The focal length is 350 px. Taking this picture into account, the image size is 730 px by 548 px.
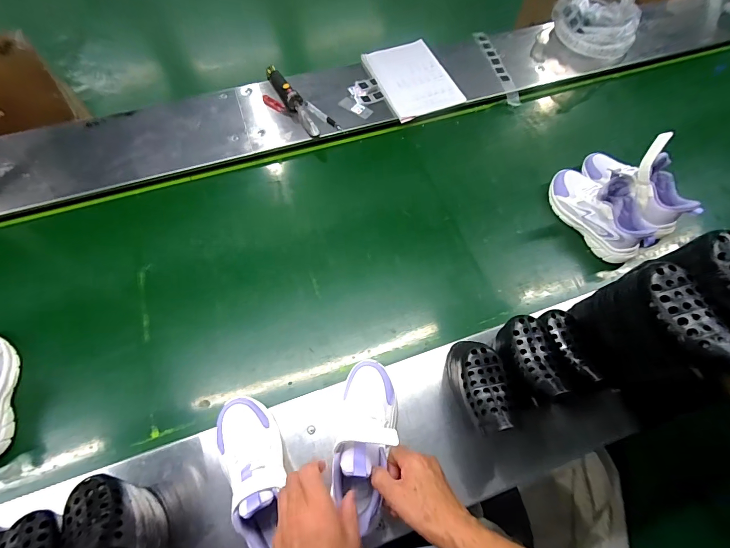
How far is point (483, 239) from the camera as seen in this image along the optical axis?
75.9 centimetres

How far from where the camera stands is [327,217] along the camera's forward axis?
780 millimetres

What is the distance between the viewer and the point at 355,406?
1.792ft

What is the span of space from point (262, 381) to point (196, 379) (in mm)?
118

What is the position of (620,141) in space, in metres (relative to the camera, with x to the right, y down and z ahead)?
(0.647, -0.337, 0.881)

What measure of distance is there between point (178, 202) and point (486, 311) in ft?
2.338

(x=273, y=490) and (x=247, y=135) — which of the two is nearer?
(x=273, y=490)

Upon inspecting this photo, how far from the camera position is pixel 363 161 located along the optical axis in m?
0.850

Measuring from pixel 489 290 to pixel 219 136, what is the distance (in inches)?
28.12

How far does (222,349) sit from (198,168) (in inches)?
17.55

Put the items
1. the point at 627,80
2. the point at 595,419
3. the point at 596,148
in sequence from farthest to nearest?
the point at 627,80 → the point at 596,148 → the point at 595,419

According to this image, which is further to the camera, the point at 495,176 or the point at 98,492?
the point at 495,176

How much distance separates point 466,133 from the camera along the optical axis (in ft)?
2.962

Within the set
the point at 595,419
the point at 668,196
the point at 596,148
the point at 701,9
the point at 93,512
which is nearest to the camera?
the point at 93,512

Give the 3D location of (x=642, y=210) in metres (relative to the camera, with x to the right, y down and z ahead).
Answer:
(0.587, -0.134, 0.735)

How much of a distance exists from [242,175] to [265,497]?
0.667 metres

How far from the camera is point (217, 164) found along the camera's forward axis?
0.827 meters

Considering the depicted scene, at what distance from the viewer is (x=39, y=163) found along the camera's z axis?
2.684 ft

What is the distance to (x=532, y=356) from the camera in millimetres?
483

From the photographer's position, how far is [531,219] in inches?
30.70

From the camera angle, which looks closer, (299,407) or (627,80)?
(299,407)

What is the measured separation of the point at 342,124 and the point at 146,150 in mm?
455

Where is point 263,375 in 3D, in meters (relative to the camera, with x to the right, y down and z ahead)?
(-0.186, 0.186, 0.638)
